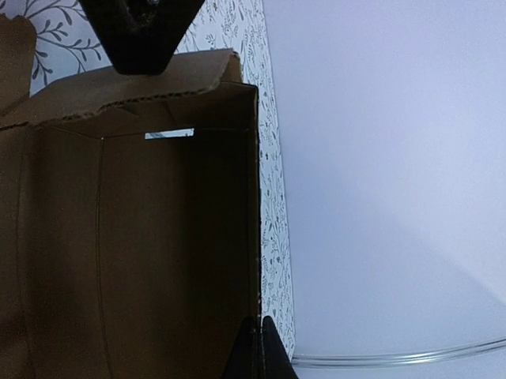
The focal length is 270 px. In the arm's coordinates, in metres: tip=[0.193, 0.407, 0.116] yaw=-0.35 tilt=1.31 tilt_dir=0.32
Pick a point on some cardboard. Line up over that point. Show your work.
Cardboard: at (130, 237)
Going straight down, the gripper lands at: (92, 297)
Offset right in the image: about 0.011 m
Offset up in the image: about 0.035 m
Image right, in the arm's axes = (cos(yaw), sin(yaw)) = (cos(-0.35), sin(-0.35)) = (0.939, -0.343)
Image up, in the arm's axes = (-sin(yaw), cos(yaw)) = (0.343, 0.939)
Move = offset right * image right + offset up * image up = 0.011 * (0.939, -0.343) + 0.035 * (0.343, 0.939) = (0.022, 0.029) m
Target = tip + move = (0.193, 0.407) + (0.022, 0.029) = (0.215, 0.436) m
Length of the move = sqrt(0.022^2 + 0.029^2) = 0.036 m
Already lined up (within 0.02 m)? 0.036 >= 0.02, so no
